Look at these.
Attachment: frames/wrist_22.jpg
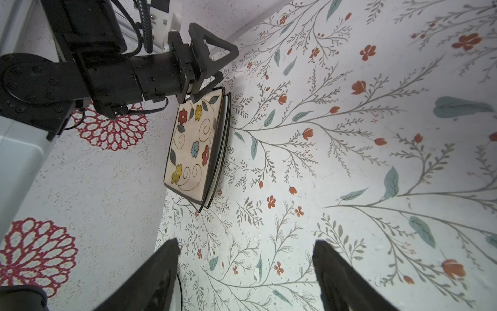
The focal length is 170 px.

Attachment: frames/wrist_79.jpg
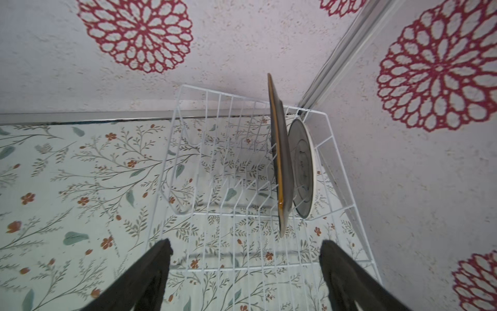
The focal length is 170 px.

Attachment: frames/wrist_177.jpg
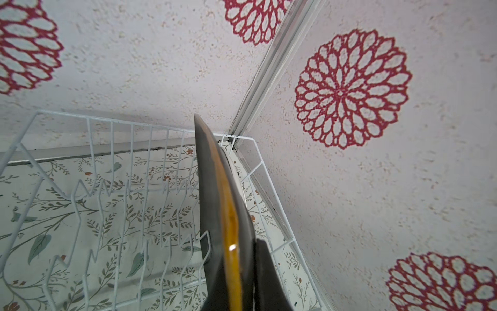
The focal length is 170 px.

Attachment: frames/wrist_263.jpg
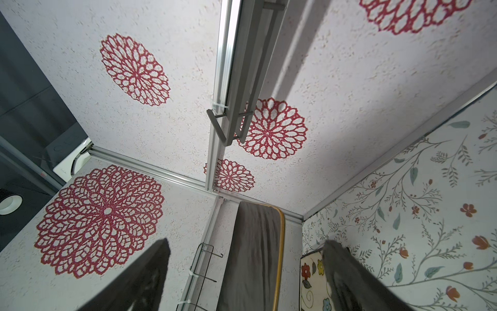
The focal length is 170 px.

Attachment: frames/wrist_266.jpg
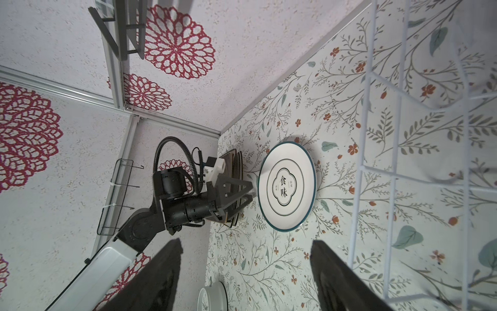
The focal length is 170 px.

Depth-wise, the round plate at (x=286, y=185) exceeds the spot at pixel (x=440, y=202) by 20.3 cm.
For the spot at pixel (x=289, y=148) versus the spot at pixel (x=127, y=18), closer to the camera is the spot at pixel (x=127, y=18).
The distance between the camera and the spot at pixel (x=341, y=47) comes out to 33.9 cm.
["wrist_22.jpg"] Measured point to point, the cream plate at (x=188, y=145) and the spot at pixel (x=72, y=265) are 41.9 cm apart.
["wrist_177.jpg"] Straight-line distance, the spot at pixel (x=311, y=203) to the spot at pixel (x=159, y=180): 35.0 cm.
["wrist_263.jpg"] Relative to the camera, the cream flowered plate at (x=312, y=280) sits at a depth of 48.4 cm.
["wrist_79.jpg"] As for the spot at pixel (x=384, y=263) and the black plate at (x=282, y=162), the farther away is the spot at pixel (x=384, y=263).
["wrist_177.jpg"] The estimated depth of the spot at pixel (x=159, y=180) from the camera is 35.0 cm.
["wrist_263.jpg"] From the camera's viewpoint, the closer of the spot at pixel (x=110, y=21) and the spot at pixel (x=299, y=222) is the spot at pixel (x=110, y=21).
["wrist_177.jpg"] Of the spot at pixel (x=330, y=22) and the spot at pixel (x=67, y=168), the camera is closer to the spot at pixel (x=67, y=168).
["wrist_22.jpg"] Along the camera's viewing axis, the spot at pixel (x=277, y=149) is 26.8 cm out.
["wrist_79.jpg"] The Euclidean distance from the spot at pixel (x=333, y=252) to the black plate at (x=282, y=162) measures 10.8 cm.
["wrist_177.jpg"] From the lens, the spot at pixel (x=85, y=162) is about 31.0 cm away.
